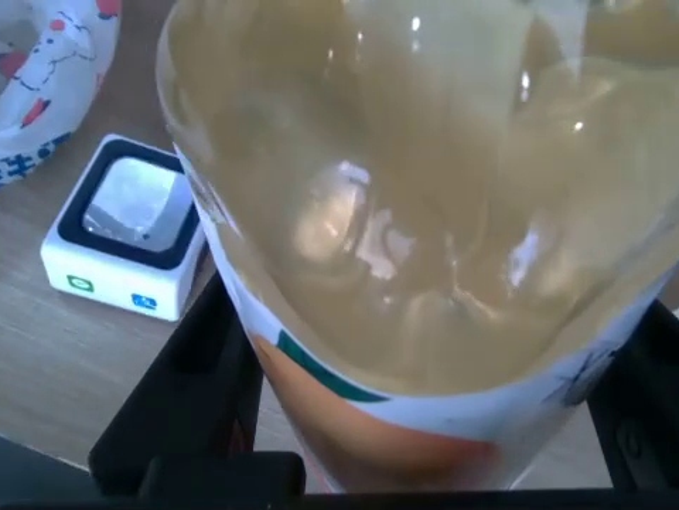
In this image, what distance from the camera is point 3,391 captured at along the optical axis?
0.326 meters

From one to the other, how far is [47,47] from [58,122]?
0.209 ft

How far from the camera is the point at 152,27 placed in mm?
540

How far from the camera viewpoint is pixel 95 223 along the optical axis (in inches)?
13.42

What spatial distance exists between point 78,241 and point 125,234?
30 millimetres

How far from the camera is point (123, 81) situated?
1.599ft

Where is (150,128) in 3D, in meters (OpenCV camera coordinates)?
(-0.189, -0.128, 0.478)

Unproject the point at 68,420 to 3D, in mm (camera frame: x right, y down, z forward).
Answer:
(-185, 113, 328)

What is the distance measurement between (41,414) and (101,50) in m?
0.293

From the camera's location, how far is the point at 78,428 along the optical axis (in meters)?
0.327

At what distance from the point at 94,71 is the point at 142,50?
0.456 feet

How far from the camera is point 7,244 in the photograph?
37.5 cm

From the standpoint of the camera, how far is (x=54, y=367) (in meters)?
0.341

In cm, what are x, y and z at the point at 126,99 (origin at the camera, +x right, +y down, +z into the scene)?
(-21.4, -15.7, 47.8)

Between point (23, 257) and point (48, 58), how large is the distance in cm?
15.8

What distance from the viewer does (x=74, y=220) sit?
1.109 feet

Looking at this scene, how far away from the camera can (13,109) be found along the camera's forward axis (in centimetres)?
36.7

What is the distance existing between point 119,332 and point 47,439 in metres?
0.083
